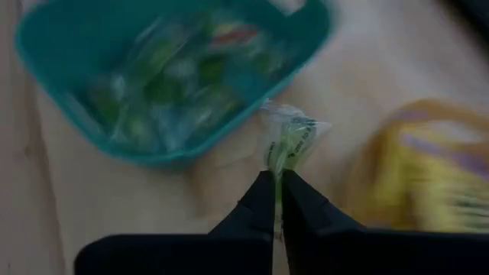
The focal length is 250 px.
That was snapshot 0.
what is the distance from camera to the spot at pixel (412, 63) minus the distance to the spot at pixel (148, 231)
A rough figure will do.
8 cm
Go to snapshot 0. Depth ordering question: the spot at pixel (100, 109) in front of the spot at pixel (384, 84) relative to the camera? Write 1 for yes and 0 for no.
1
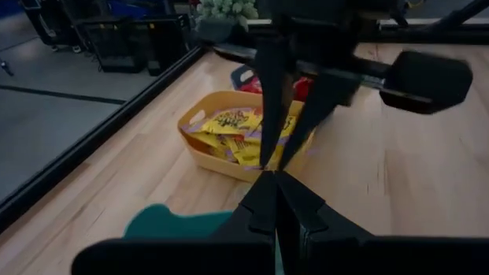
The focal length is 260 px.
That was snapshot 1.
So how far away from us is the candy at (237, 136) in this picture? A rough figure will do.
27 cm
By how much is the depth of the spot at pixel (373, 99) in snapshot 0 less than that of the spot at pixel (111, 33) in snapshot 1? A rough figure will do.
227 cm
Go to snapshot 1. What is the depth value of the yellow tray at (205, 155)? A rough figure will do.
28 cm
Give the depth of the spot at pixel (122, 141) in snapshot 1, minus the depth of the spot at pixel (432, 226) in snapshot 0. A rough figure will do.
28 cm
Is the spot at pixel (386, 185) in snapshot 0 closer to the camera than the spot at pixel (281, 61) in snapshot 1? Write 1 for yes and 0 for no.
1
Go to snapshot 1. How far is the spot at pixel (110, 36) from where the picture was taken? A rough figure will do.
248 cm
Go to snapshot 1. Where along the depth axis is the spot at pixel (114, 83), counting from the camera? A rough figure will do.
249 cm
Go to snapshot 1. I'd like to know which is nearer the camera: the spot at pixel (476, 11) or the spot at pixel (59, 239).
The spot at pixel (59, 239)
